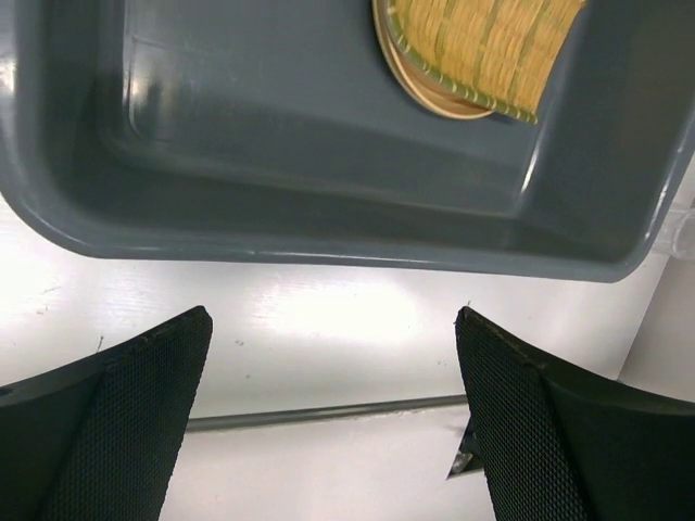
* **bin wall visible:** True.
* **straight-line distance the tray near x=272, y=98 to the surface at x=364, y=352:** 28.5cm.
